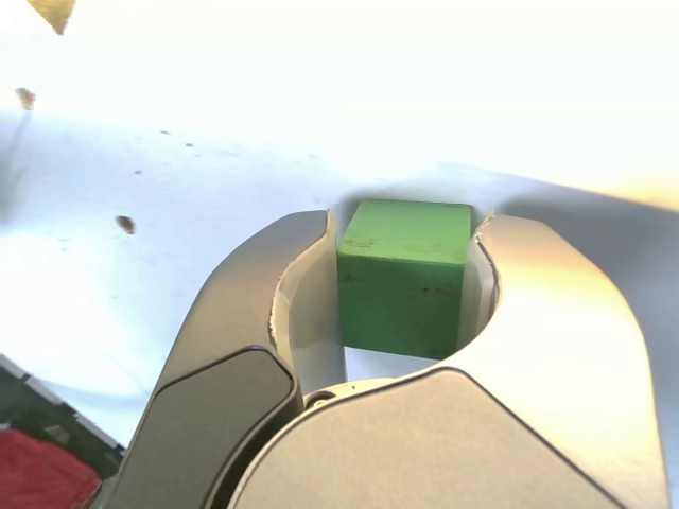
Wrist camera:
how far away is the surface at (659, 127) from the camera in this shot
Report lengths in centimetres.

about 11.8 cm

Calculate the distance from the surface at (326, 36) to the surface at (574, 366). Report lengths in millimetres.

about 117 mm

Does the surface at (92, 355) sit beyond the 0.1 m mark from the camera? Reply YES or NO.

YES

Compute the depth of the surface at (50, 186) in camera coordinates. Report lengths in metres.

about 0.206 m

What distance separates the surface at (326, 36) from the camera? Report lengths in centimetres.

about 13.1 cm

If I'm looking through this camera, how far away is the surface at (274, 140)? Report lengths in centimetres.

about 15.6 cm

